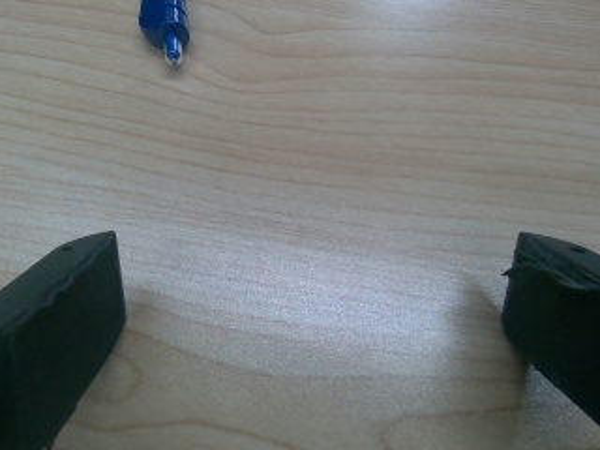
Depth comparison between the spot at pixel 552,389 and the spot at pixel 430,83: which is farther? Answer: the spot at pixel 430,83
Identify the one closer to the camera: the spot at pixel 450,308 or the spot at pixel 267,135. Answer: the spot at pixel 450,308
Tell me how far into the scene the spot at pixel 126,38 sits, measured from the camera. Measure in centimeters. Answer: 14.0 centimetres
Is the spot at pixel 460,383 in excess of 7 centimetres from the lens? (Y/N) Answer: Y
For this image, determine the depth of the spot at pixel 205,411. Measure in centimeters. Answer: 8.8 centimetres
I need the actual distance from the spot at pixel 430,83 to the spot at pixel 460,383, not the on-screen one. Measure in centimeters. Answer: 9.2 centimetres
